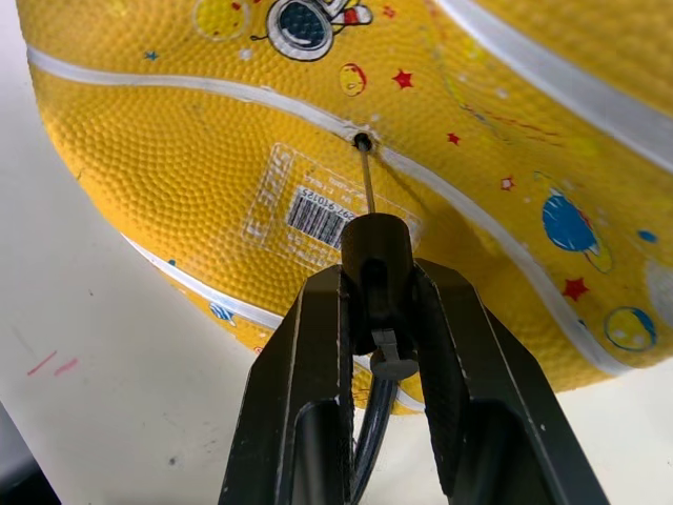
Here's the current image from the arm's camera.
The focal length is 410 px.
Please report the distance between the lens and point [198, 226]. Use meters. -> Looks like 0.120 m.
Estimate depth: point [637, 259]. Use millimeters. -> About 78 mm.
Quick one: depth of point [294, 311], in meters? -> The depth is 0.077 m.
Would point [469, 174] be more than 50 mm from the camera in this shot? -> yes
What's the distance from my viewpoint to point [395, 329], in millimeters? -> That's 87 mm.
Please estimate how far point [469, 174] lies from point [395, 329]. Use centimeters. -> Estimated: 4.5 cm.
